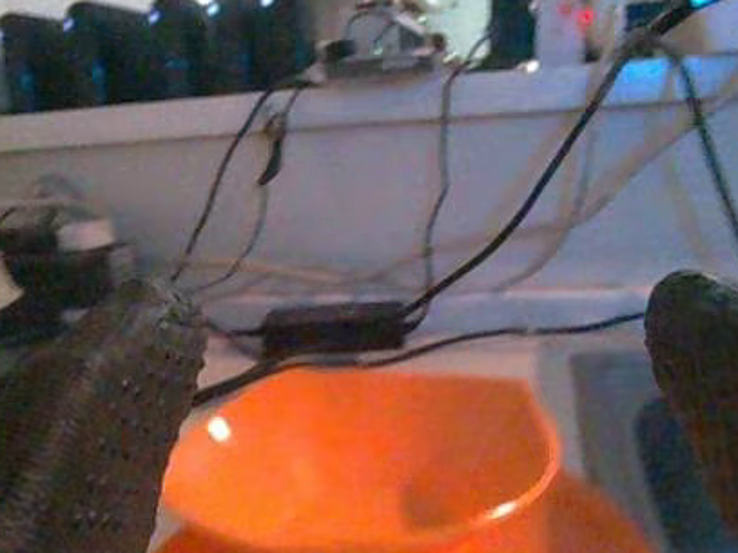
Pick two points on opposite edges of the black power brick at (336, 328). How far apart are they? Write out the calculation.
Physical size ≈ 13.4 cm
Endpoints: (260, 334), (404, 323)
Apparent size = √((404 − 260)² + (334 − 323)²) = 144 px
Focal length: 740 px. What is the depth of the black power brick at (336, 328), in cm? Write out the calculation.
Distance = focal length × physical size / apparent size = 740 × 13.4 / 144 = 68.9 cm
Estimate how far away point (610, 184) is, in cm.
62.4
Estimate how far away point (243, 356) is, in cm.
68.2
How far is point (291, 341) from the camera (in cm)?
67.2
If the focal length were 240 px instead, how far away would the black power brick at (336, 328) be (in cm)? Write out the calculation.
Distance = focal length × physical size / apparent size = 240 × 13.4 / 144 = 22.3 cm
